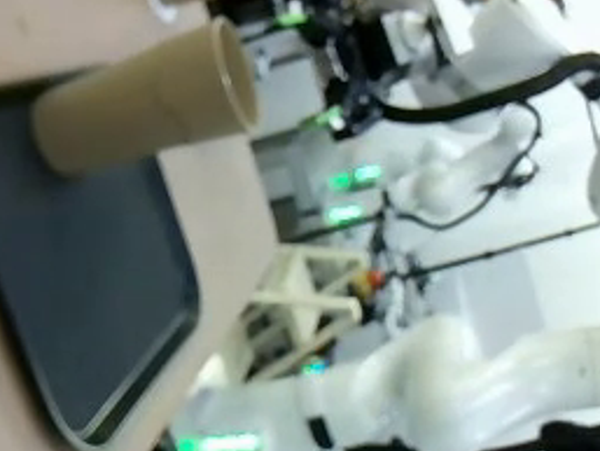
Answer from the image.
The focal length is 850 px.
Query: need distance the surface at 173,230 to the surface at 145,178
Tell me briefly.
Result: ~2.4 inches
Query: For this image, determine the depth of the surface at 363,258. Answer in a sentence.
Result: The surface at 363,258 sits about 100.1 inches away.
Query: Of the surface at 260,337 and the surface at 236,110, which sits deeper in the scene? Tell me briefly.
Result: The surface at 260,337, I'd say.
